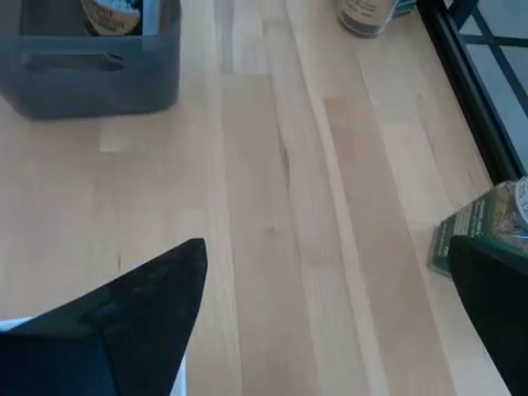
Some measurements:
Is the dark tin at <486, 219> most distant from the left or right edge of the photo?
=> left
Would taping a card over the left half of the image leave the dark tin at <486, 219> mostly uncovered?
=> yes
